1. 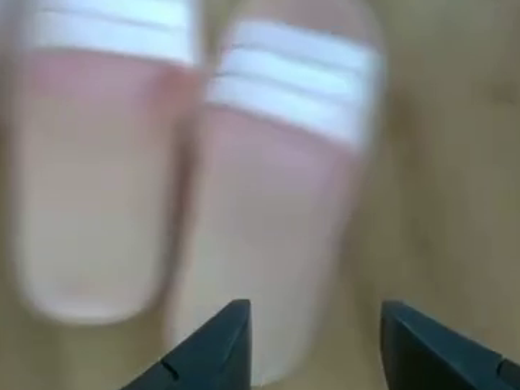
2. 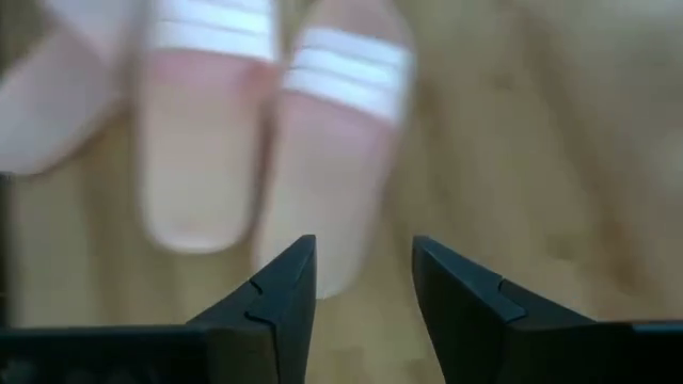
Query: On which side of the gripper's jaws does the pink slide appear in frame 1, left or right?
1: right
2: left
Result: 2: left
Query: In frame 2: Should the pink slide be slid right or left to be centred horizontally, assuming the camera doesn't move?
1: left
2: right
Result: 2: right
